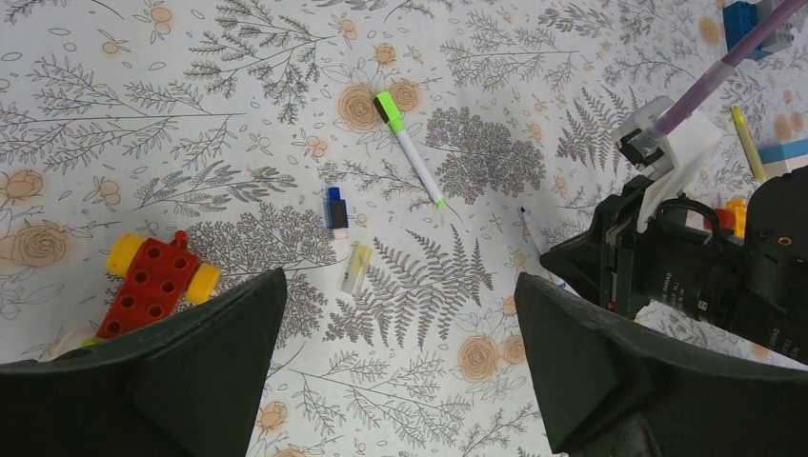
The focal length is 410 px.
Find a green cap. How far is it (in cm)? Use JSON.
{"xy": [385, 104], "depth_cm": 33.7}
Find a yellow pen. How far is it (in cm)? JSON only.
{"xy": [744, 133], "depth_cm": 52.8}
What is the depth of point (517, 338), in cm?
37.7
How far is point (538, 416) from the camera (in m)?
0.378
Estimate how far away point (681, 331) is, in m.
0.458
